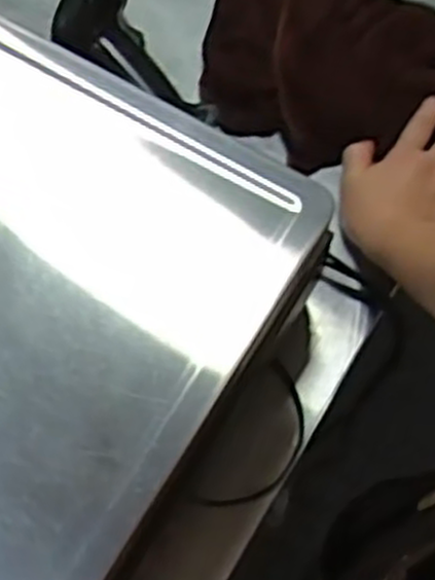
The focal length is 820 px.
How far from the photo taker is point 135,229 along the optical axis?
26.47 inches

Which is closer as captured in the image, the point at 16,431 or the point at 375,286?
the point at 16,431

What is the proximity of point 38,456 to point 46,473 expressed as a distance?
10 mm

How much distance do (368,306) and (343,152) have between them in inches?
5.00

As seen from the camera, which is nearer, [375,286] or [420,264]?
[420,264]

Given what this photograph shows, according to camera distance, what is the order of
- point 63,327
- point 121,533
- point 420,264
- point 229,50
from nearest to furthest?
1. point 121,533
2. point 63,327
3. point 420,264
4. point 229,50

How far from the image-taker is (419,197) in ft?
2.029

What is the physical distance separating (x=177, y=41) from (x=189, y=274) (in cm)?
19.1

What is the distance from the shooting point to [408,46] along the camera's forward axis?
66.5cm

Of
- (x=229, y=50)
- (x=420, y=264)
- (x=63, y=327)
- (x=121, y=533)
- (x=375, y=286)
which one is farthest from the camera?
(x=229, y=50)

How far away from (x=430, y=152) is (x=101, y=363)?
1.113ft

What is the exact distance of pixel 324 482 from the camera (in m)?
1.208

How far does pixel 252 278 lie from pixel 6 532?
1.226 feet

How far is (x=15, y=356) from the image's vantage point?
41.9cm

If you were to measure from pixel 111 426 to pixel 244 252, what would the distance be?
308 mm

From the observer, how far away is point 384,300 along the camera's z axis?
0.616 m

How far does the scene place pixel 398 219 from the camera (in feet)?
1.897

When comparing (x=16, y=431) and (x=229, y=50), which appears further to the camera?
(x=229, y=50)

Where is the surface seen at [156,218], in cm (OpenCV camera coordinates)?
(-4.9, -5.6, 66.2)

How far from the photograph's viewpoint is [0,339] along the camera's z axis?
0.423 meters

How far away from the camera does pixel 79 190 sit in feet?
2.113

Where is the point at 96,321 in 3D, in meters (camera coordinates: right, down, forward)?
(-0.064, 0.017, 0.432)

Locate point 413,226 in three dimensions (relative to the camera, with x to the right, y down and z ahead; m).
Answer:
(0.130, -0.040, 0.564)
